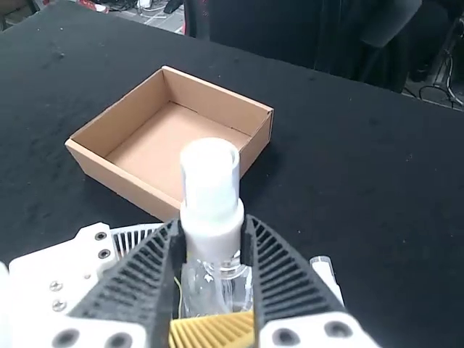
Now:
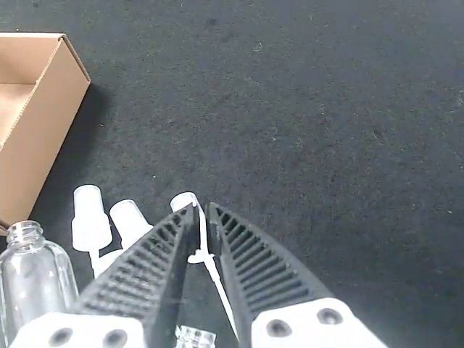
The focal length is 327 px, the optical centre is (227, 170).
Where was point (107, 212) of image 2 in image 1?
hidden
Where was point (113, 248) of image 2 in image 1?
hidden
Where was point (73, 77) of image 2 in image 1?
[263, 134]
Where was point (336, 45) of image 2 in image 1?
out of view
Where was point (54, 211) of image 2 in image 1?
hidden
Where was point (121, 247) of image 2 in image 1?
hidden
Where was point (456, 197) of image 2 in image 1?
out of view
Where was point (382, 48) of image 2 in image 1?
out of view
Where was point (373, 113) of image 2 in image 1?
out of view
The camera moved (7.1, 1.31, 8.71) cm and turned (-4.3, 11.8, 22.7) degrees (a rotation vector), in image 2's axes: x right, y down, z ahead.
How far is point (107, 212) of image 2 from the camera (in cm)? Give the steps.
In image 1: hidden, so can't triangulate
Depth by eye ≈ 22.9 cm
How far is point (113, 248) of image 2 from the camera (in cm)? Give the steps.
In image 1: hidden, so can't triangulate
Depth by eye ≈ 21.4 cm
